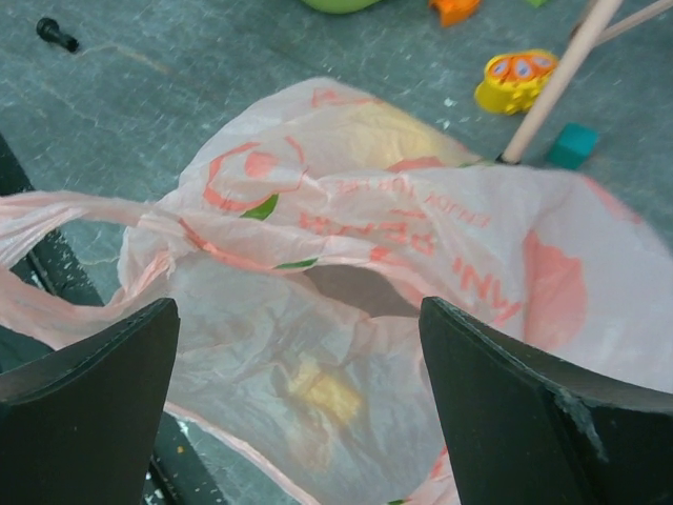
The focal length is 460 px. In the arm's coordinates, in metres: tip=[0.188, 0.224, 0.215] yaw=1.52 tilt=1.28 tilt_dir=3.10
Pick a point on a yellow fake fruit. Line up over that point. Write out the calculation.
Yellow fake fruit: at (327, 391)
Spot straight below the gripper: (316, 378)
Error right in the picture ≈ 0.007 m
Error up in the picture ≈ -0.009 m
Picture right, in the arm's axes = (cos(yaw), sin(yaw)) = (cos(1.52), sin(1.52)) = (0.051, 0.999)
Picture up, in the arm's axes = (-sin(yaw), cos(yaw)) = (-0.999, 0.051)
Move = error right × picture right + error up × picture up = 0.007 × (0.051, 0.999) + (-0.009) × (-0.999, 0.051) = (0.009, 0.007) m
Goal = tip + move = (0.188, 0.224) + (0.009, 0.007) = (0.197, 0.231) m
Distance to move = √(0.009² + 0.007²) = 0.011 m
Lined up before the move (within 0.02 m)? 0.011 < 0.02, so yes
